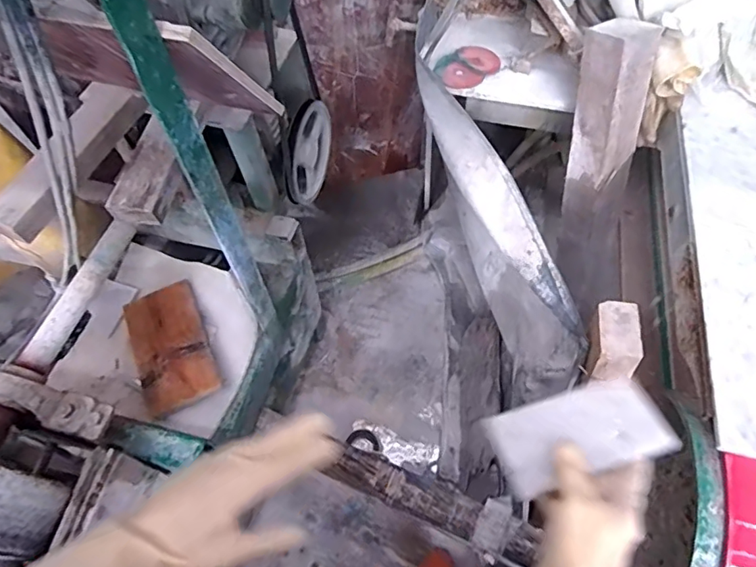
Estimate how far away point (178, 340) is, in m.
0.939
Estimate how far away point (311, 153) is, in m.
1.021
